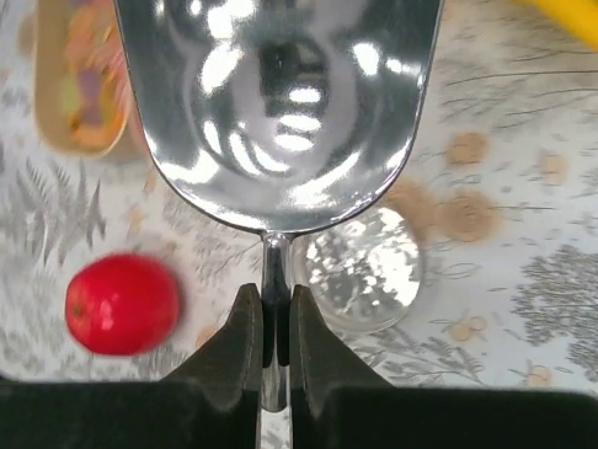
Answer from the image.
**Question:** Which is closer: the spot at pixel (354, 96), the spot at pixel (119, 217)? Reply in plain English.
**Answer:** Of the two, the spot at pixel (354, 96) and the spot at pixel (119, 217), the one nearest the camera is the spot at pixel (354, 96).

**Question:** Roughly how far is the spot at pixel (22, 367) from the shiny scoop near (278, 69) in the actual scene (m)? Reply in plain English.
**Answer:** Going straight from the spot at pixel (22, 367) to the shiny scoop near (278, 69) covers 0.484 m.

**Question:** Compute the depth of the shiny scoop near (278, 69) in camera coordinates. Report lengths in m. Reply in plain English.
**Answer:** Measured from the camera, the shiny scoop near (278, 69) is 0.112 m away.

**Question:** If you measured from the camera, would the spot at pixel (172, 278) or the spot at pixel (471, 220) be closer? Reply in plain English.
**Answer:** In the comparison between the spot at pixel (172, 278) and the spot at pixel (471, 220), the closer to the camera is the spot at pixel (471, 220).

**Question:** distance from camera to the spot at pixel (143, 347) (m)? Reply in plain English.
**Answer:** The spot at pixel (143, 347) sits 0.337 m from the camera.

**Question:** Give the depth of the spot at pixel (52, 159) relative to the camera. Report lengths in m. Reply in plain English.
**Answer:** Measured from the camera, the spot at pixel (52, 159) is 0.428 m away.

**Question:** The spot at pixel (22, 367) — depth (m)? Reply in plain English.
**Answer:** The distance between the camera and the spot at pixel (22, 367) comes out to 0.469 m.

